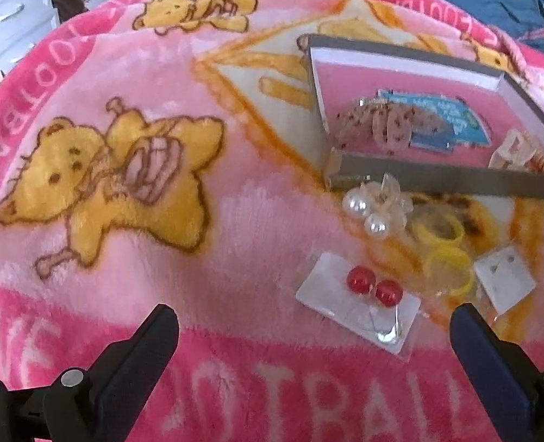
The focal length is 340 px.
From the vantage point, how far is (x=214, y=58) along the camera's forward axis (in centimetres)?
37.9

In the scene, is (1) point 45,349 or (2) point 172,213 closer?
(1) point 45,349

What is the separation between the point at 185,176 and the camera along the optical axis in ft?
0.834

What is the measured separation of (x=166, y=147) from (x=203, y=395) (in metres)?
0.204

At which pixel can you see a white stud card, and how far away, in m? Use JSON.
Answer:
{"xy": [503, 279], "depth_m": 0.185}

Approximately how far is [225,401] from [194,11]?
55.6cm

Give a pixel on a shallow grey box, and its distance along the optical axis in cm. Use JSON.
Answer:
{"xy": [454, 182], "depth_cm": 24.6}

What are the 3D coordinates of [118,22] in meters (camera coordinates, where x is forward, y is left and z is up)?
(0.414, 0.249, 0.303)

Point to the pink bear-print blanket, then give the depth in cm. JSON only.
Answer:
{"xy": [123, 225], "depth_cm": 21.2}

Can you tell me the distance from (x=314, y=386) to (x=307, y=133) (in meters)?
0.219

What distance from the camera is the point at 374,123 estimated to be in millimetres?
239

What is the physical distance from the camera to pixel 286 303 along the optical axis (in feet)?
0.632

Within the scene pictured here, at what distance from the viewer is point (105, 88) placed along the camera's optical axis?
1.103 feet

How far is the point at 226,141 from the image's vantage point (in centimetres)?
28.8

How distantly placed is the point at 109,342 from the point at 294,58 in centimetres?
37.5

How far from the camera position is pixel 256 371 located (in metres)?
0.161

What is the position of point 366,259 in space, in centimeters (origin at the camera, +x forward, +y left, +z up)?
(21.4, -6.2, -2.6)

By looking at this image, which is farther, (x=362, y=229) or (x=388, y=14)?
(x=388, y=14)

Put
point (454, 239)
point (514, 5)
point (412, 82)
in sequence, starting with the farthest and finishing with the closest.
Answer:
1. point (514, 5)
2. point (412, 82)
3. point (454, 239)

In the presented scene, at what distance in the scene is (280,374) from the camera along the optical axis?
162 millimetres
